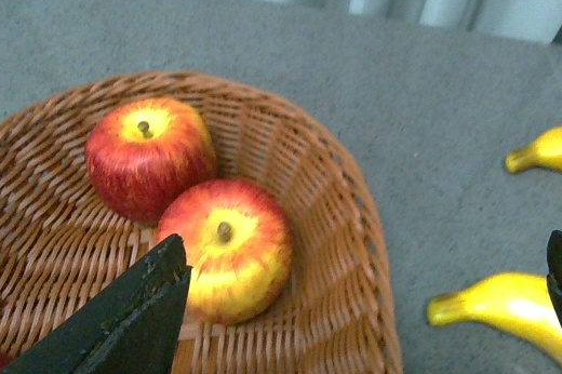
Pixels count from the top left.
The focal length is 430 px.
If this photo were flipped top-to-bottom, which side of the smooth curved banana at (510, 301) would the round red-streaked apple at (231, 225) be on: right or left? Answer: left
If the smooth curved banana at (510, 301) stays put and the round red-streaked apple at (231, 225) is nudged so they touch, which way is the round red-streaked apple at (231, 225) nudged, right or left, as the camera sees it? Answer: right
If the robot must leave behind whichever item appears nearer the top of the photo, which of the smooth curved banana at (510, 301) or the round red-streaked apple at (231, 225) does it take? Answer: the smooth curved banana
